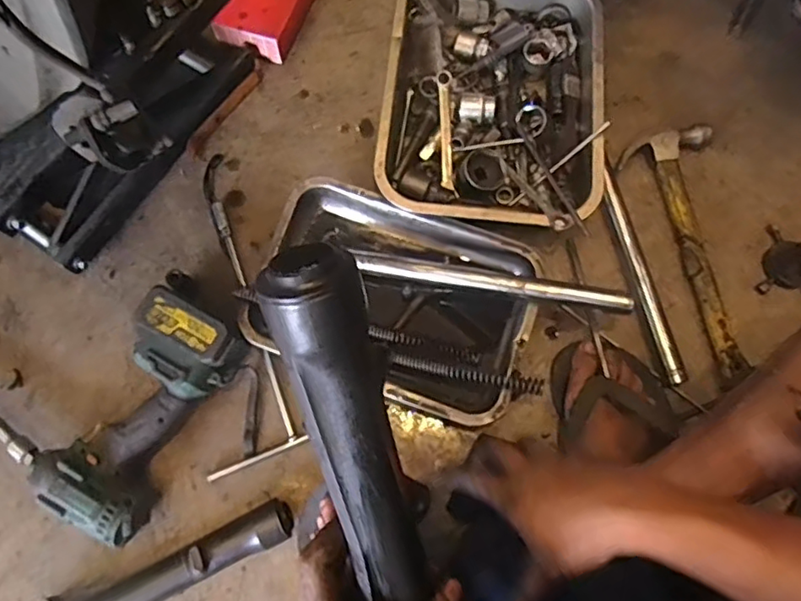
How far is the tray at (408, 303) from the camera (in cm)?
69.0
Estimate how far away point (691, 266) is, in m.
0.706
